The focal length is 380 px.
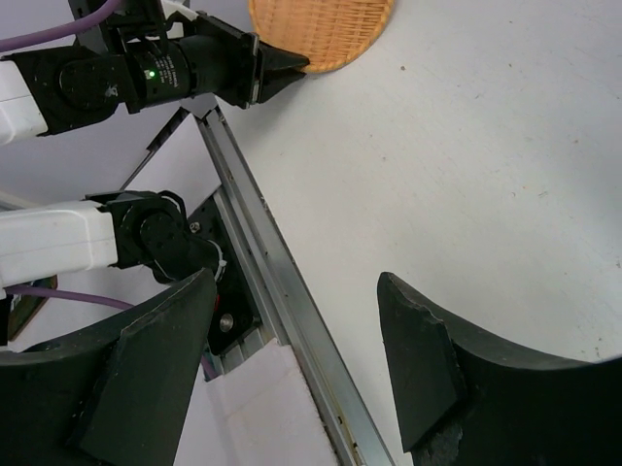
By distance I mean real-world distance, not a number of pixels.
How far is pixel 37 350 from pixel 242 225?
399 millimetres

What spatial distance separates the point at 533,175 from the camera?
0.924ft

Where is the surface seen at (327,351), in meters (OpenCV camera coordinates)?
(0.014, 0.101, 0.338)

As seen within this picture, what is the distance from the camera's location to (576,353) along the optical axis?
9.15 inches

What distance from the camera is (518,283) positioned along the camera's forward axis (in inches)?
10.40

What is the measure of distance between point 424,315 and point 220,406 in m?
0.35

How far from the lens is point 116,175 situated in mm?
666

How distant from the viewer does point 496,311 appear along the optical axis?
0.875 feet

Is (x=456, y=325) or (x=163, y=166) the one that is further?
(x=163, y=166)

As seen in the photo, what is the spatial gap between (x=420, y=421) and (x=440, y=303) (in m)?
0.21

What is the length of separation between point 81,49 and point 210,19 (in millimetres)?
144

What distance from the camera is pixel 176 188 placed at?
22.50 inches

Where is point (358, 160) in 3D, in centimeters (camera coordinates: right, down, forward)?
(4.7, -7.9, 38.5)

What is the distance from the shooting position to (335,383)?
1.062ft

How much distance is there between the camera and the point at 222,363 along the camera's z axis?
40.6 centimetres

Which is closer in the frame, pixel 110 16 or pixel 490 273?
pixel 490 273

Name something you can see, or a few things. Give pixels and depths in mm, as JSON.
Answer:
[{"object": "metal rail", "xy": [282, 301], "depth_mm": 388}, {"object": "woven plate", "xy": [321, 29], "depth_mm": 449}]

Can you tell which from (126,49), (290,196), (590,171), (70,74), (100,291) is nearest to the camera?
(590,171)
